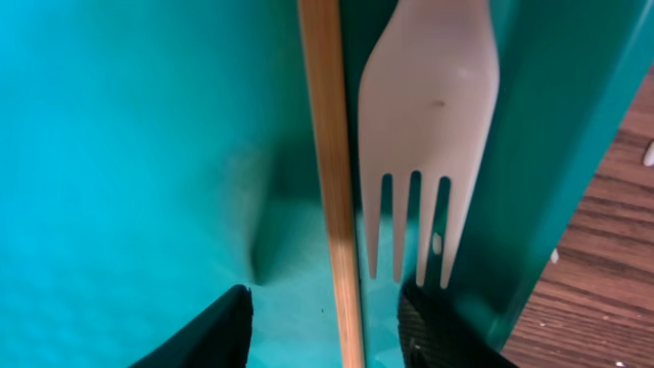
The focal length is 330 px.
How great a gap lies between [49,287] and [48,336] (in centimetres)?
3.6

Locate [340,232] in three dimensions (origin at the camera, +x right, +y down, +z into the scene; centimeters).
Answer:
(0.4, 1.3, 8.4)

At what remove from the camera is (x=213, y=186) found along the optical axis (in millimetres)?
90

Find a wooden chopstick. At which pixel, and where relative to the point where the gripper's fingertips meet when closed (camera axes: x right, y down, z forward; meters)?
[327, 153], offset (0.001, -0.041, -0.020)

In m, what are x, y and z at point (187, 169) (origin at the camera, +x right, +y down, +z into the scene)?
(-0.036, -0.004, 0.088)

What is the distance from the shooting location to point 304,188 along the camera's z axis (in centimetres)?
8.5

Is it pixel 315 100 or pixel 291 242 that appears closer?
pixel 315 100

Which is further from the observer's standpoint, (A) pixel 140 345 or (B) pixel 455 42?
(A) pixel 140 345

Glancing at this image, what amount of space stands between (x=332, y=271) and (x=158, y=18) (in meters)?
0.074

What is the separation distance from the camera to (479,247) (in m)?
0.077

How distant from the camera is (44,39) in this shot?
7.7cm

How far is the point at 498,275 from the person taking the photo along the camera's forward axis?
0.075m

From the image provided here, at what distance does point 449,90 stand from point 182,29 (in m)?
0.057

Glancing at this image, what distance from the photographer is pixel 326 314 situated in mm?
104

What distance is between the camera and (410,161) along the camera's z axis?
0.224 feet

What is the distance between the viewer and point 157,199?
0.095 m

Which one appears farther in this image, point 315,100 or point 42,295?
point 42,295

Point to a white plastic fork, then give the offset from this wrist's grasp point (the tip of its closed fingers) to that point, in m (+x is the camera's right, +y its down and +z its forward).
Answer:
(429,113), offset (0.020, -0.048, -0.032)

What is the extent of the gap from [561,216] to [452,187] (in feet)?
0.065
